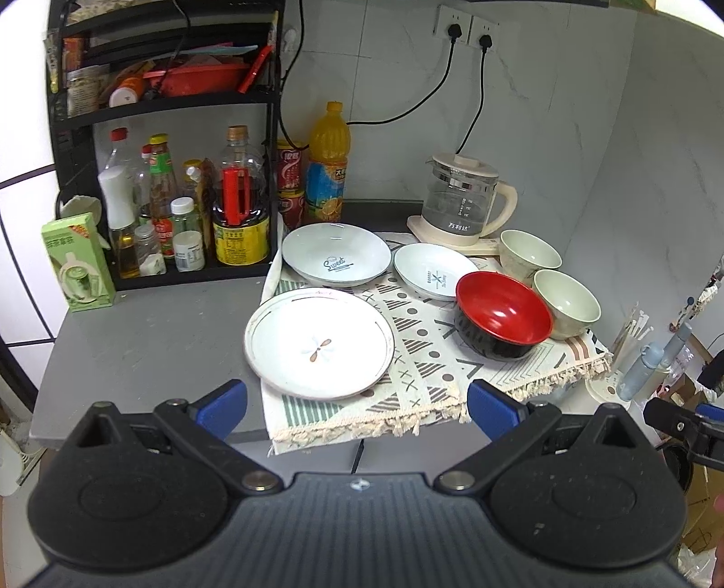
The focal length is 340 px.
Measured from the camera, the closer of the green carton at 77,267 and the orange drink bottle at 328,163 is the green carton.
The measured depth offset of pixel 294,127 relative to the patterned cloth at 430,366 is 0.152 meters.
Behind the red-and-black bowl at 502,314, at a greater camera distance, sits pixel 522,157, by 0.292 meters.
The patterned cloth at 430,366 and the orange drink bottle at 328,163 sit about 0.412 meters from each other.
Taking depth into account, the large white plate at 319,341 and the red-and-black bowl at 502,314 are 0.304 meters apart.
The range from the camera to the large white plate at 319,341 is 0.464 meters.
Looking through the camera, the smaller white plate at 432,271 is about 0.648 meters away.
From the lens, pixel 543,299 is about 0.508 meters away.
